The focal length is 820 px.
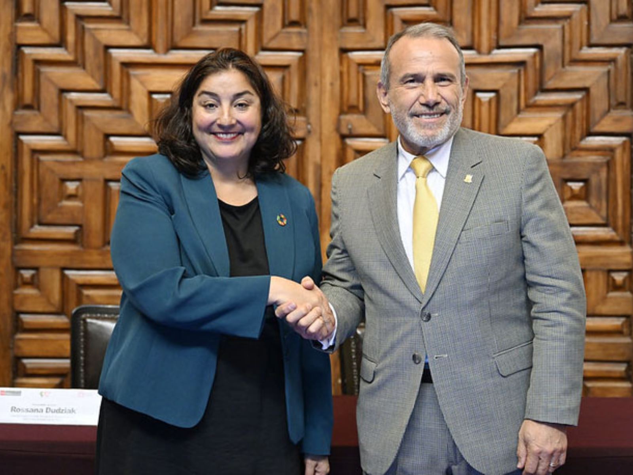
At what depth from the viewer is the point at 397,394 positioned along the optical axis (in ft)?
5.98

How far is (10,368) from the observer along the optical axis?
3.78 meters

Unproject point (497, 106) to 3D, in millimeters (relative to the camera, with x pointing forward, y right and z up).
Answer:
(3670, 818, 590)

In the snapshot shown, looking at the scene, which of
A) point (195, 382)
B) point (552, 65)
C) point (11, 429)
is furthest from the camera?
point (552, 65)

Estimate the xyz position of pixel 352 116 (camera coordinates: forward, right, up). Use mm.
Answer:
(3701, 164, 546)

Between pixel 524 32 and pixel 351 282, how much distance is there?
2.06 metres

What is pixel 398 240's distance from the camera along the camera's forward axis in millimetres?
1856

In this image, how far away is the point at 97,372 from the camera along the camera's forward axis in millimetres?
2695

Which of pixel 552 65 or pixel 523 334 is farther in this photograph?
pixel 552 65

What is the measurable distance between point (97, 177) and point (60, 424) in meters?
1.77

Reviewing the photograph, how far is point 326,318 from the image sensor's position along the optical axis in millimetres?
1872

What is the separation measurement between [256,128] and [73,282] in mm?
2092

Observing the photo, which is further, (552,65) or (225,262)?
(552,65)

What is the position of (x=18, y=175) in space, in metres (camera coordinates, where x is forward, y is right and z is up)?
(3.77, -1.37, 0.29)

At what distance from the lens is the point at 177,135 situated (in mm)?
1991

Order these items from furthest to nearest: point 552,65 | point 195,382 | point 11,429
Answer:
point 552,65, point 11,429, point 195,382

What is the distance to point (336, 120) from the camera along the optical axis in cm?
370

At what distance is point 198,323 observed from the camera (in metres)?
1.75

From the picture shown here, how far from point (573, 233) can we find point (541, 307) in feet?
6.54

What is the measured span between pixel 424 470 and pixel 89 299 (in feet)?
7.71

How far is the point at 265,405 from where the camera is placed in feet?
6.06

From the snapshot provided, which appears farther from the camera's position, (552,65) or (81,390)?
(552,65)

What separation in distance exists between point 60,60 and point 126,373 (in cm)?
236
